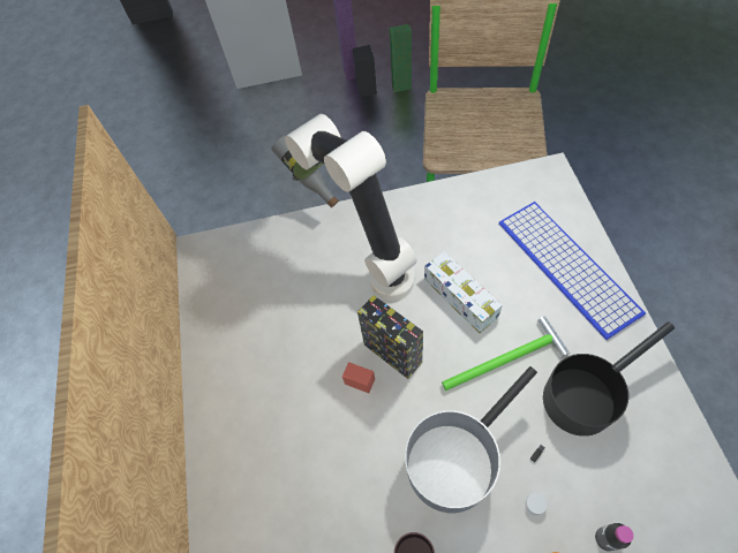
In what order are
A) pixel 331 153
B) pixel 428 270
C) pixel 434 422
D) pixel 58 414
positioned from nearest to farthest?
pixel 58 414 < pixel 331 153 < pixel 434 422 < pixel 428 270

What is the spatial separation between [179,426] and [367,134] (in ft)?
2.694

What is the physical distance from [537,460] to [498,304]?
1.229 ft

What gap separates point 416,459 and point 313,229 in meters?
0.717

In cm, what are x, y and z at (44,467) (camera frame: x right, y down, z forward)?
(-117.9, 69.3, 197.6)

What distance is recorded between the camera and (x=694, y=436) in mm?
1244

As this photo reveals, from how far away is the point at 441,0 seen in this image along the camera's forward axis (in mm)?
1804

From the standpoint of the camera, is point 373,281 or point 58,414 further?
point 373,281

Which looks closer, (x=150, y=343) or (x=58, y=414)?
(x=58, y=414)

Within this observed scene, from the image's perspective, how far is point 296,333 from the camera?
4.746 ft

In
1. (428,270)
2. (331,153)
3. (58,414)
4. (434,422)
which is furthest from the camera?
(428,270)

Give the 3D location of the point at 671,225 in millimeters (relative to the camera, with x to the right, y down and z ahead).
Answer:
(1271, -215, 2283)

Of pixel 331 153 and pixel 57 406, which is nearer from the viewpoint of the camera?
pixel 57 406

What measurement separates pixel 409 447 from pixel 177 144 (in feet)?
6.949

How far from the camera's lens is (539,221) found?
5.078 feet

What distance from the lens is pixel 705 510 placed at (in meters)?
1.167

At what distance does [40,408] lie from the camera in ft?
6.854

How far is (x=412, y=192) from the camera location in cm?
165.0

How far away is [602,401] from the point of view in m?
1.294

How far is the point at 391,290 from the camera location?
144.9 cm

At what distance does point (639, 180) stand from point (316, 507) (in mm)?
2007

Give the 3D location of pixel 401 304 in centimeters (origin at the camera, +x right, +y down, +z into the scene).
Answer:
(8.9, 7.6, 146.6)

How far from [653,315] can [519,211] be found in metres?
0.904
